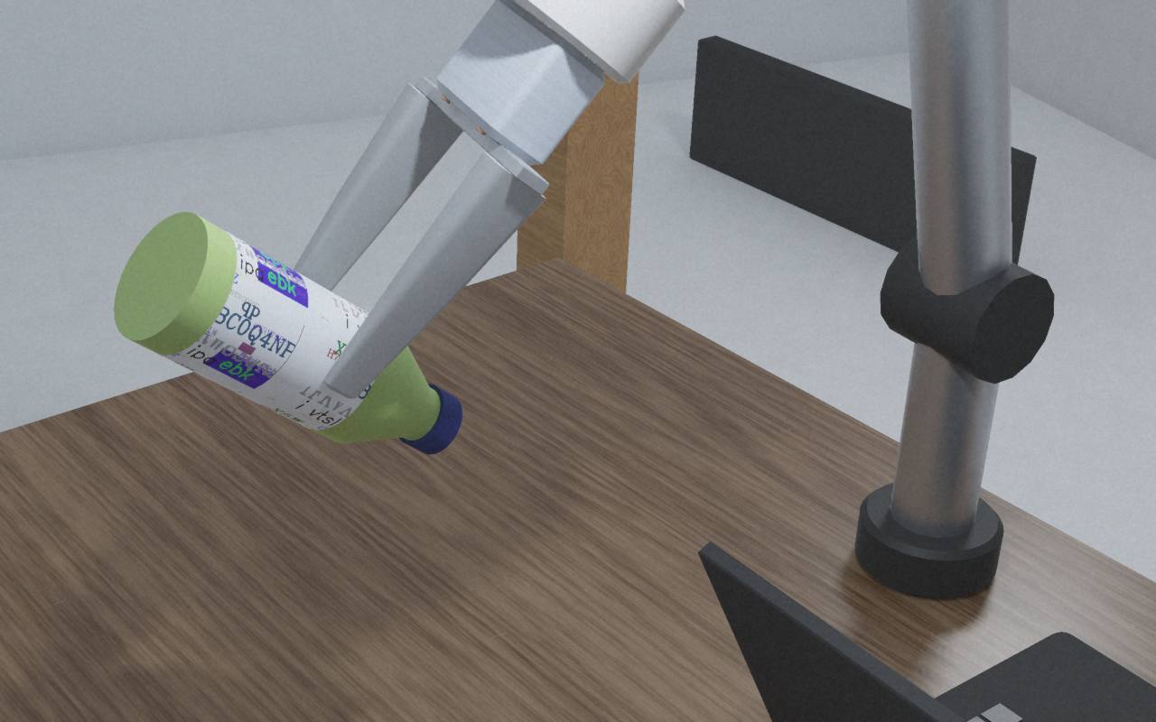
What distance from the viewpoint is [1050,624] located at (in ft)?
3.42

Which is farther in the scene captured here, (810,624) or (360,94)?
(360,94)

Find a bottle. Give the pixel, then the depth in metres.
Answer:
[269, 337], 0.702 metres

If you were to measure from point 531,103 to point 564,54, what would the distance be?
0.02 m

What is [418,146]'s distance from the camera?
760 millimetres

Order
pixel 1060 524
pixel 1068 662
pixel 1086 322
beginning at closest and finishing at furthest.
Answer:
pixel 1068 662
pixel 1060 524
pixel 1086 322

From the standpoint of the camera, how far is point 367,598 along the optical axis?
103.7 centimetres

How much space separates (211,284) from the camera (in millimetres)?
680

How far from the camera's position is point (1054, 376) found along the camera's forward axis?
3145 millimetres

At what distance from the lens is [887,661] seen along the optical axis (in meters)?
1.00

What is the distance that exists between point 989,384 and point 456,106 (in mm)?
416

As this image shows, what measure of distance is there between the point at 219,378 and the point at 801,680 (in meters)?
0.29

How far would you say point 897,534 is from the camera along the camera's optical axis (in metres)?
1.06

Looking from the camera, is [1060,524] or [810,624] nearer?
[810,624]

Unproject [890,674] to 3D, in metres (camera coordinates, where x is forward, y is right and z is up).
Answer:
(0.699, 0.125, -0.126)

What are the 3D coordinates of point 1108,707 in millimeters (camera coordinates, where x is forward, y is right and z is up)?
(957, 291, -190)

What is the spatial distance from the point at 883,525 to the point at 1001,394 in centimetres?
208.9

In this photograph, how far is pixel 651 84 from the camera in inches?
175.57
